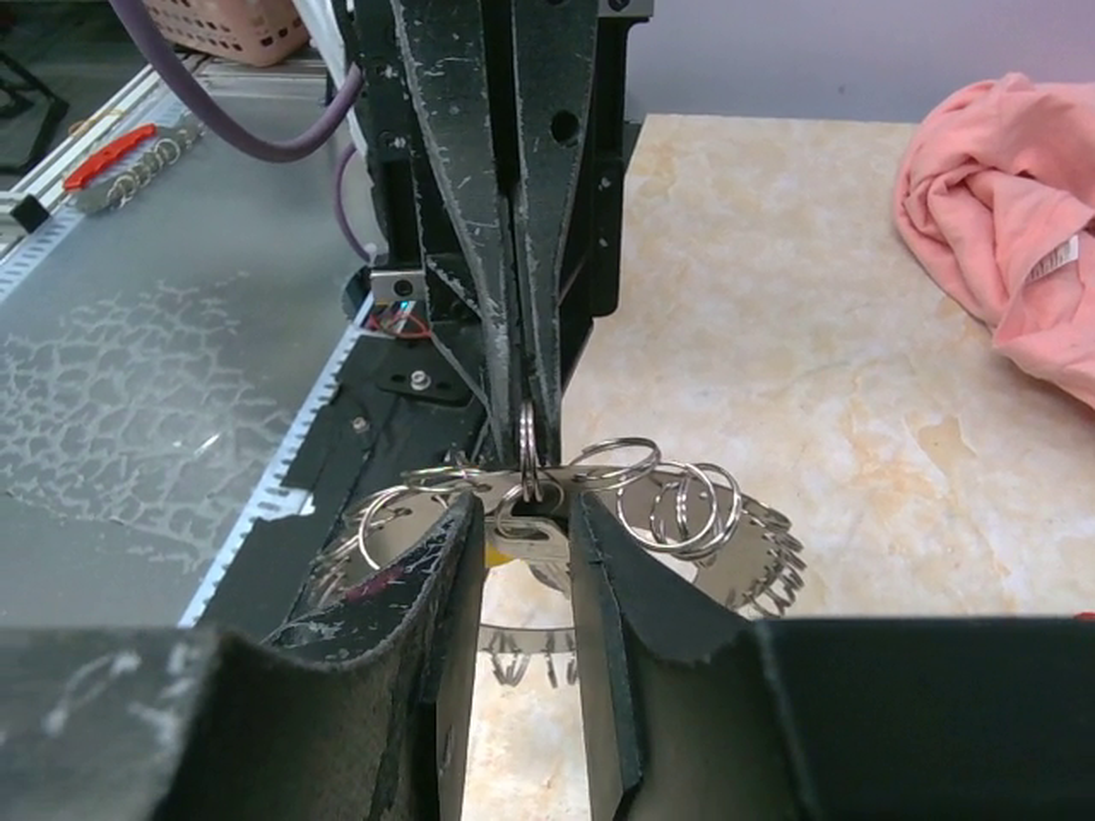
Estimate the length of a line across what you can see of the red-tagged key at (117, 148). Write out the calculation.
Real span ≈ 11.2 cm
Edges: (64, 189), (149, 125)
Span in the image = √((149 − 64)² + (189 − 125)²) = 106 px
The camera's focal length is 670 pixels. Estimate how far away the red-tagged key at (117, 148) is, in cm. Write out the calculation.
Depth = focal length × real span / span in the image = 670 × 11.2 / 106 = 70.8 cm
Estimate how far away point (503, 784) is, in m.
0.323
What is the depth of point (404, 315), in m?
0.498
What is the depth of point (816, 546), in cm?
36.9
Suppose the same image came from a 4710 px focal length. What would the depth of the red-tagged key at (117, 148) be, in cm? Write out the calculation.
Depth = focal length × real span / span in the image = 4710 × 11.2 / 106 = 497.7 cm
